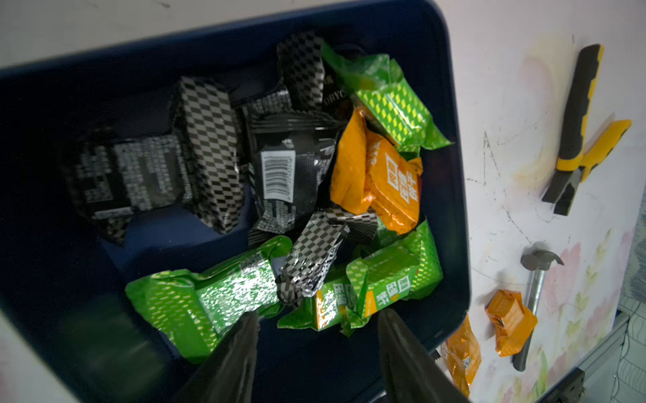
I'm trying to aim at the green packet at (x=371, y=76) — tell me the sideways and up/down shift. Report lengths in centimeters. Round it. Format: JSON Count right and up as positive. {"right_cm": 2, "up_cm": 9}
Which of the storage box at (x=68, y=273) and the orange packet at (x=514, y=321) is closer to the fingertips? Format: JSON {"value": "storage box"}
How far must the jaws travel forward to reach the level of the green packet at (x=371, y=76)? Report lengths in centimeters. Round it. Format: JSON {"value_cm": 5}
